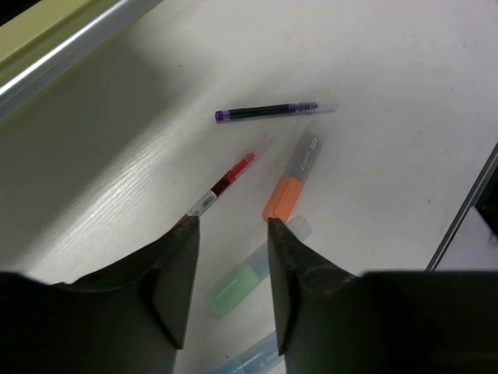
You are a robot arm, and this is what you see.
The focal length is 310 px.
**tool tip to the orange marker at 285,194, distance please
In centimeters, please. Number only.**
14.3

